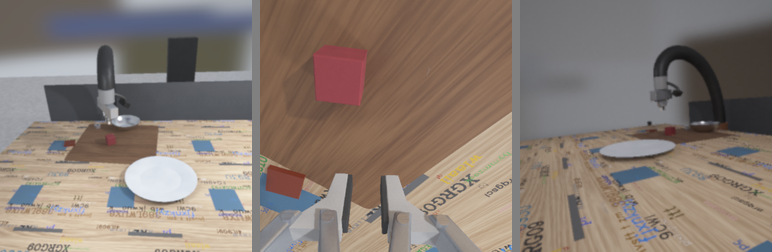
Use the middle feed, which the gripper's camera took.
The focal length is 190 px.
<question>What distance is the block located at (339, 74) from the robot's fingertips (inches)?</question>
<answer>3.7 in.</answer>
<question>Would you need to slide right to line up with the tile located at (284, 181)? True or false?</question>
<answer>False.</answer>
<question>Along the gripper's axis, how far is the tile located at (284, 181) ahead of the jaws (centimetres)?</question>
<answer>12.8 cm.</answer>
